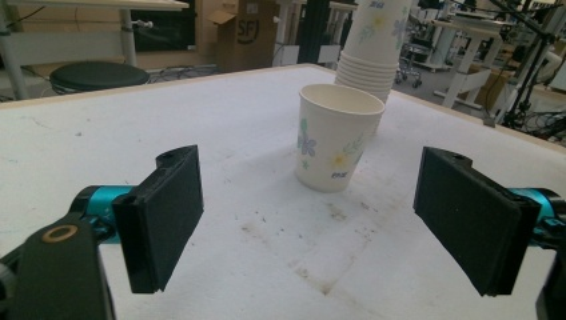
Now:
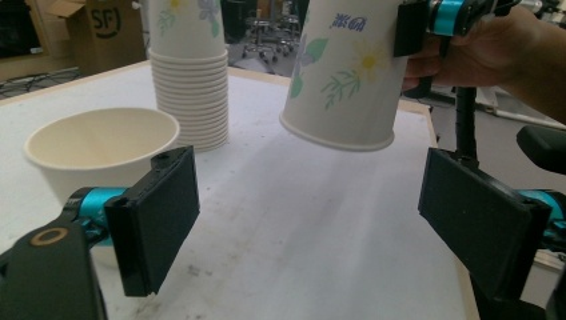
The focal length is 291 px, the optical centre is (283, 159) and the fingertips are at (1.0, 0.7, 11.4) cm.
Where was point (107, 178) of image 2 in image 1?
[347, 122]
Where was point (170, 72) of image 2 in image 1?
[355, 71]
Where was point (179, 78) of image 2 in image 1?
[361, 76]
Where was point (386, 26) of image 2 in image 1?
out of view
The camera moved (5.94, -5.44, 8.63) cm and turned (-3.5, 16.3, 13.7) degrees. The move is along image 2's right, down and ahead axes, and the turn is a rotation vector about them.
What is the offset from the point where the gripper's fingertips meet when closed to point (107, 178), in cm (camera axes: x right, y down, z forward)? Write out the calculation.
In image 1: (347, 122)
Lens distortion: small
With the camera's turn undone = (347, 122) rotated by (3.5, -16.3, -13.7) degrees = (252, 100)
Disparity in x = 252 − 107 = 145 px
Pixels from centre = 252 − 283 = -31 px
Depth = (focal length × move right − pixels from centre × move ahead) ÷ disparity = (291 × 5.94 − (-31) × 8.63) ÷ 145 = (1728.54 − (-267.53)) ÷ 145 = 1996.07 ÷ 145 = 13.8 cm
Right of the camera = (x − centre x) × depth ÷ focal length = (107 − 283) × 13.8 ÷ 291 = -8.3 cm
Down from the camera = (y − centre y) × depth ÷ focal length = (178 − 159) × 13.8 ÷ 291 = 0.9 cm
Offset = (right, down, depth) − fingertips = (-8.3, 0.9, 13.8) − (1.0, 0.7, 11.4) = (-9.3, 0.2, 2.4) cm
Between the fingers? no
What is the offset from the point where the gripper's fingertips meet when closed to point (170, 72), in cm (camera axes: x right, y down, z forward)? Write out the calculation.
In image 1: (355, 71)
Lens distortion: small
With the camera's turn undone = (355, 71) rotated by (3.5, -16.3, -13.7) degrees = (247, 48)
Disparity in x = 247 − 170 = 77 px
Pixels from centre = 247 − 283 = -36 px
Depth = (focal length × move right − pixels from centre × move ahead) ÷ disparity = (291 × 5.94 − (-36) × 8.63) ÷ 77 = (1728.54 − (-310.68)) ÷ 77 = 2039.22 ÷ 77 = 26.5 cm
Right of the camera = (x − centre x) × depth ÷ focal length = (170 − 283) × 26.5 ÷ 291 = -10.3 cm
Down from the camera = (y − centre y) × depth ÷ focal length = (72 − 159) × 26.5 ÷ 291 = -7.9 cm
Offset = (right, down, depth) − fingertips = (-10.3, -7.9, 26.5) − (1.0, 0.7, 11.4) = (-11.3, -8.6, 15.1) cm
Between the fingers? no
